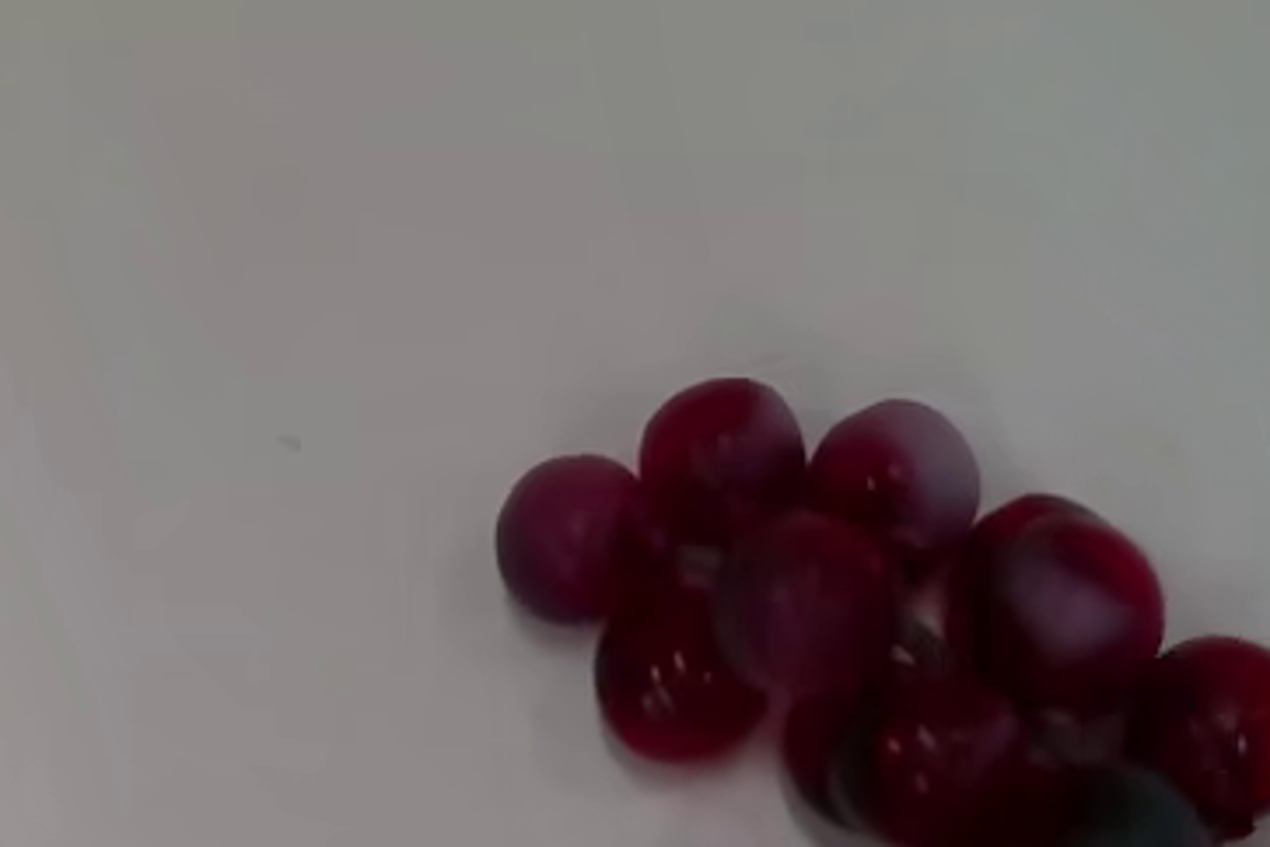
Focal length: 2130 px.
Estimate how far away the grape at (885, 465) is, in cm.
20.7
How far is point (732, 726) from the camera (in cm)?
21.4
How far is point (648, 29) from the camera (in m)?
0.248
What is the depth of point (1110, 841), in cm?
18.9
